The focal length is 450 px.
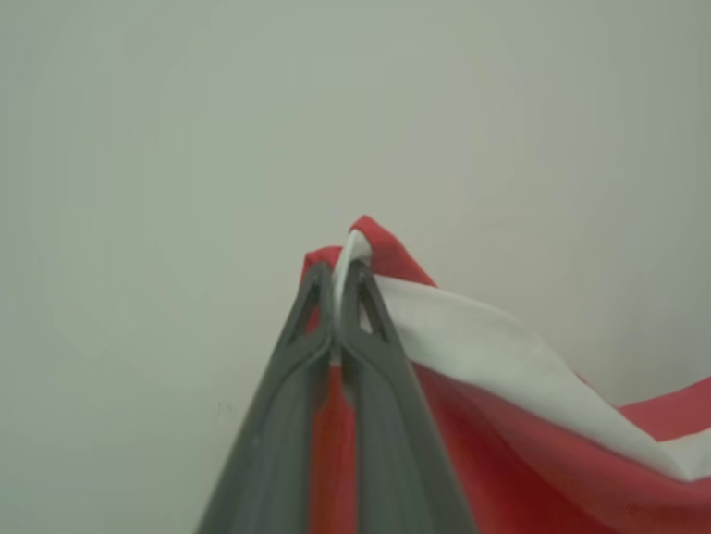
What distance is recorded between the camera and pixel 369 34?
361mm

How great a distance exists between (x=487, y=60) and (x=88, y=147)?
13.30 inches

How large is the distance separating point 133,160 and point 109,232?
0.190 ft

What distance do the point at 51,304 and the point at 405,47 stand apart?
0.344m

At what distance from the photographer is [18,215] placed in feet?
1.015

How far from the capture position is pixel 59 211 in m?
0.318

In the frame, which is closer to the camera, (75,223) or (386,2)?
(75,223)

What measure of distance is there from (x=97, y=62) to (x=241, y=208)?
15.1cm

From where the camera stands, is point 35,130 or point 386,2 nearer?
point 35,130

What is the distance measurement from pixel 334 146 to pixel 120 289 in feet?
0.657

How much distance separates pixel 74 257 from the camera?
32.1 centimetres

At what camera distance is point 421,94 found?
0.377 metres

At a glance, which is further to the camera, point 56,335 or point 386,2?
point 386,2

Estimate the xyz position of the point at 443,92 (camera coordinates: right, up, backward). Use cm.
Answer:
(7.4, 14.9, -38.4)

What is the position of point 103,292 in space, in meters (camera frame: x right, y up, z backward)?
(-0.190, -0.019, -0.325)

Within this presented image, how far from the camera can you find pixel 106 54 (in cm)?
31.8

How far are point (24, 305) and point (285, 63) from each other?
270 millimetres

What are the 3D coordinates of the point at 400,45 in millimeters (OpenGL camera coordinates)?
(37, 183, -369)

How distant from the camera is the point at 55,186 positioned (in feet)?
1.036

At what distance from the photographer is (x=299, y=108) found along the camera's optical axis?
0.352 m

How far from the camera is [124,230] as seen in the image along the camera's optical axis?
1.081 feet
